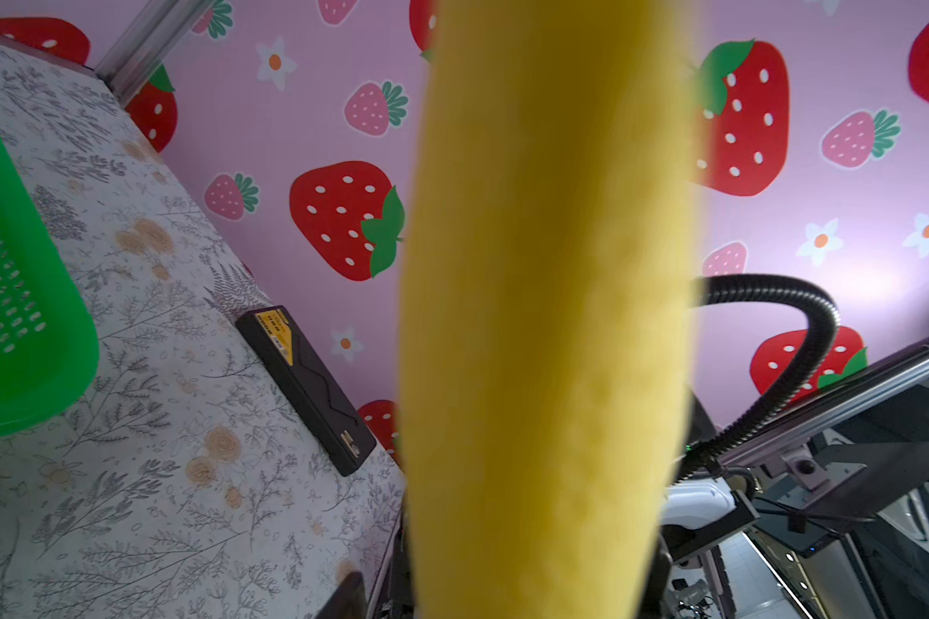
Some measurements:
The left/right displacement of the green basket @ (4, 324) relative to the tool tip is 29.2 centimetres left.
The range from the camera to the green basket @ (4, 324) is 25.3 centimetres.
